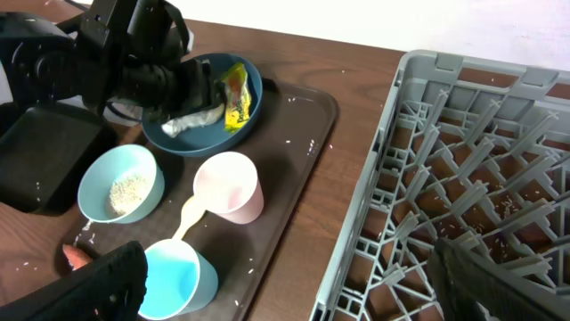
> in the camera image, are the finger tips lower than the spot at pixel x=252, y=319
No.
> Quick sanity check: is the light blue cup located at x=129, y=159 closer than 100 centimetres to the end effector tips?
Yes
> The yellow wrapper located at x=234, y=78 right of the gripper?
No
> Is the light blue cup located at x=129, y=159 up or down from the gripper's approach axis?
Shift down.
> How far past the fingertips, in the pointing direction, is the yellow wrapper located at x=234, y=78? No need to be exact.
Looks like 42 centimetres.
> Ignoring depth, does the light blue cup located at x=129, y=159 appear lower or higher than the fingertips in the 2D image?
In the 2D image, the light blue cup located at x=129, y=159 appears higher than the fingertips.
